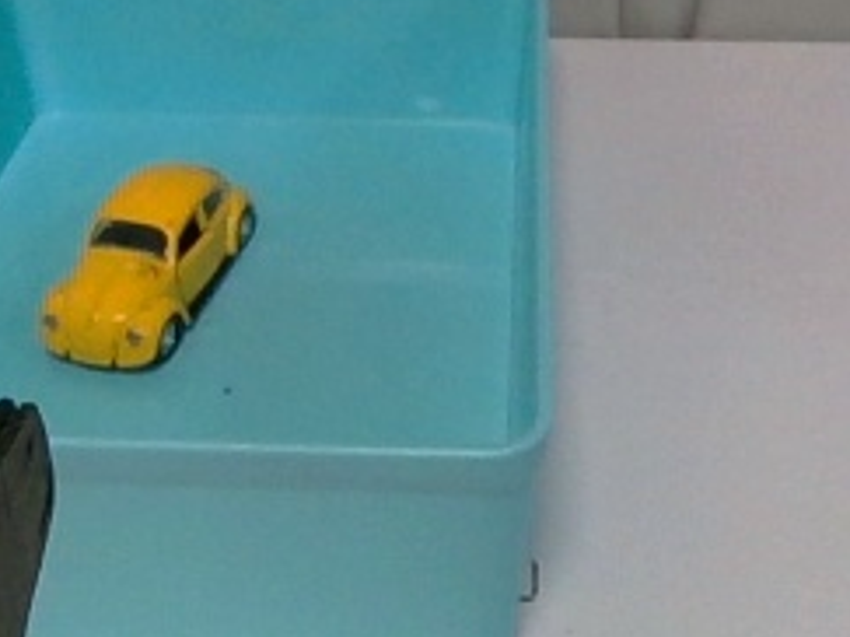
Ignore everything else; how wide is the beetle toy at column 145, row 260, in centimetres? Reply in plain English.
My estimate is 4.3 centimetres.

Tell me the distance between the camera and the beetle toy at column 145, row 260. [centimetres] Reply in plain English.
I'd estimate 47.2 centimetres.

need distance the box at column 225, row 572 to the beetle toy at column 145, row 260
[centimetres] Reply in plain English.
It's about 15.0 centimetres.

